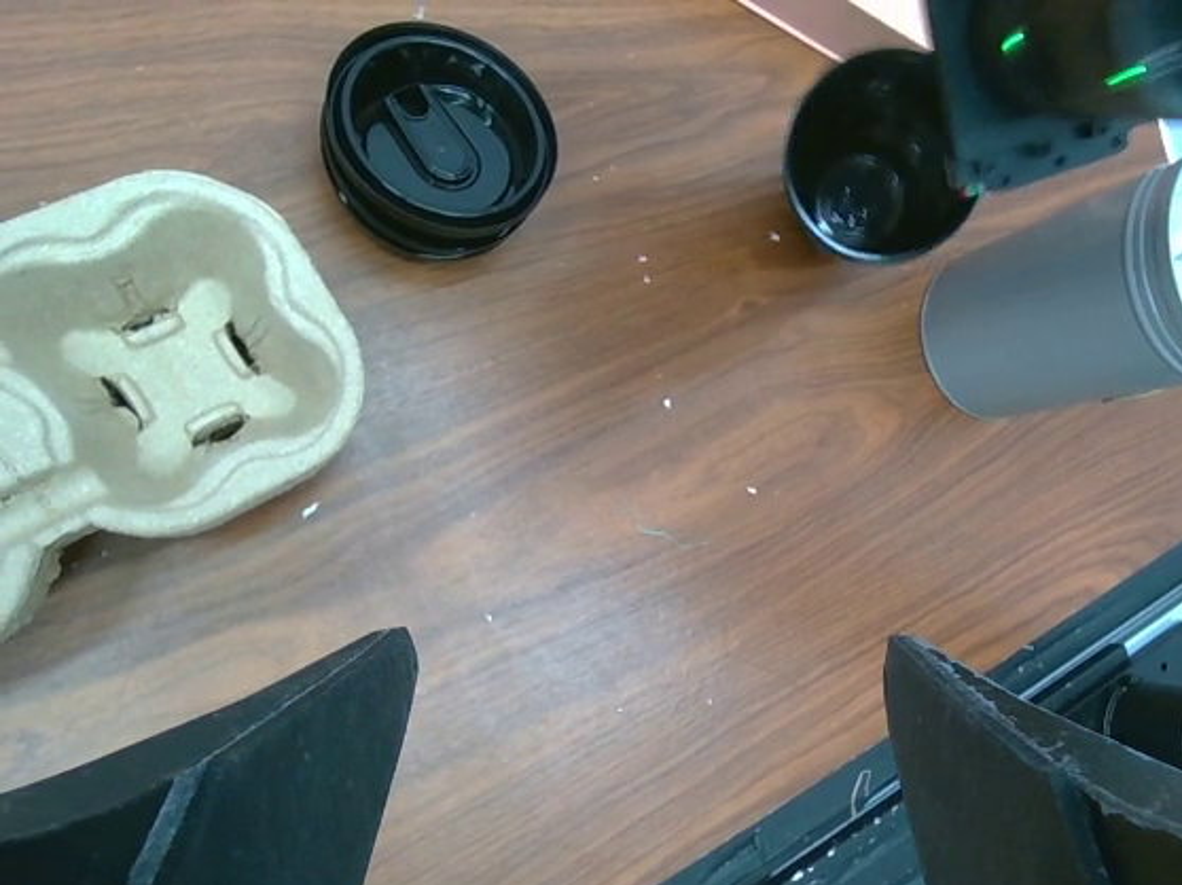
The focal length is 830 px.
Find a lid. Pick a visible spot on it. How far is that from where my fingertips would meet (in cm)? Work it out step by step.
Where the fingertips would meet: at (645, 651), depth: about 14.8 cm
Lid: at (435, 125), depth: about 34.1 cm
Forward = object depth - fingertip depth = 34.1 - 14.8 = 19.3 cm
Right of the fingertips: about -9.8 cm
Down from the fingertips: about -18.6 cm
Straight-line distance = sqrt(forward^2 + right^2 + down^2) = sqrt(19.3^2 + (-9.8)^2 + (-18.6)^2) = 28.5 cm
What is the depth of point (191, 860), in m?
0.081
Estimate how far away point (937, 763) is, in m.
0.117
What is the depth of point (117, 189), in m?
0.253
